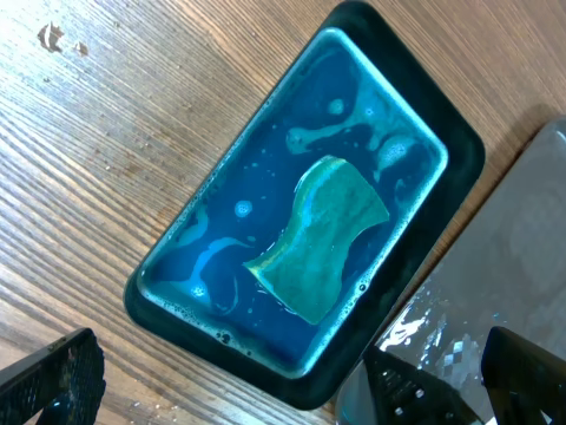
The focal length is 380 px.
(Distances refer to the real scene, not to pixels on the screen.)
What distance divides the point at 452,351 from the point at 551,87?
29.6cm

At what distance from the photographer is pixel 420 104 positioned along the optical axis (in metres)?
0.332

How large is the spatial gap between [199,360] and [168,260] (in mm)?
86

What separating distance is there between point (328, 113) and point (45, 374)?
10.53 inches

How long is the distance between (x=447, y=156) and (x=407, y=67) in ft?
0.292

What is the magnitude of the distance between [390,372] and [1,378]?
0.290 m

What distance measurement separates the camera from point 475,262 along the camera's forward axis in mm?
386

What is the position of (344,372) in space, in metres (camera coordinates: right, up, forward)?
(0.055, -0.143, 0.340)

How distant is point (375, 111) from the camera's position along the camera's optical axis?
0.318 meters

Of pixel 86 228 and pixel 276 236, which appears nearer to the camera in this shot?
pixel 86 228

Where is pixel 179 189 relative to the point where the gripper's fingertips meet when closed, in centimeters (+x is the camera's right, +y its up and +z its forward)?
(-7.6, 5.0, 18.3)

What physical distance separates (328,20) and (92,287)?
263mm

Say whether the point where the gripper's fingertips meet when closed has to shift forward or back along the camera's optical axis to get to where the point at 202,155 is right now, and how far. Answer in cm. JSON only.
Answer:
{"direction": "forward", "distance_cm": 18.5}

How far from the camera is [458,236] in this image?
14.73 inches

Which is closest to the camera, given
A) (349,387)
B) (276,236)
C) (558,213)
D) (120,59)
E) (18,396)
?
(18,396)

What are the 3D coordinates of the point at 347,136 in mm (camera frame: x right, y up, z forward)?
(53, 62, 313)

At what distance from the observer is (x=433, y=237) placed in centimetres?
35.6

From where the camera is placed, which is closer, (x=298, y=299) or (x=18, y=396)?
(x=18, y=396)

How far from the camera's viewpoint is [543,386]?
70 millimetres

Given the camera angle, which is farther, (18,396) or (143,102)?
(143,102)

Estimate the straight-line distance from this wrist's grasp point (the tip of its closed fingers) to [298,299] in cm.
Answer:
22.0

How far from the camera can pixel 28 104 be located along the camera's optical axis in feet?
0.789

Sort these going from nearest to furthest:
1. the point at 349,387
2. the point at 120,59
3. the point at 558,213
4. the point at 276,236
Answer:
the point at 120,59 < the point at 276,236 < the point at 349,387 < the point at 558,213

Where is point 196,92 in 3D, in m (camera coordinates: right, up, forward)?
(-0.061, 0.085, 0.273)

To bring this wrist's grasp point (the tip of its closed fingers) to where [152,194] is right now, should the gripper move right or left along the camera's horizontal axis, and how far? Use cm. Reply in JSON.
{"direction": "left", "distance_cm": 9.4}

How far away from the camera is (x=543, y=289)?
427 mm

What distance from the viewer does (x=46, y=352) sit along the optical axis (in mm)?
80
